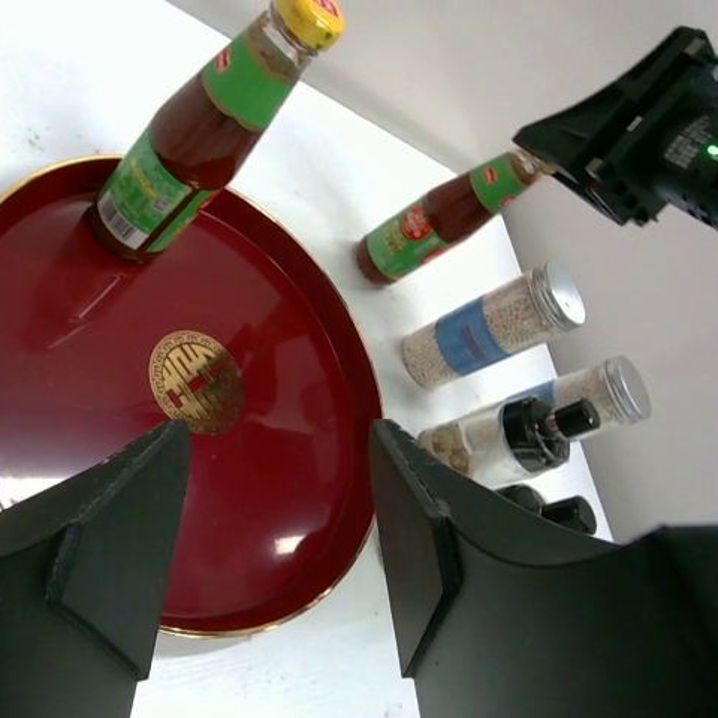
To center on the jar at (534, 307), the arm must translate right.
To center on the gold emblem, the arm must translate left.
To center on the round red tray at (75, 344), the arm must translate left.
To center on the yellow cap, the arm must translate right.
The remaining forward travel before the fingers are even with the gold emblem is 15.2 centimetres.
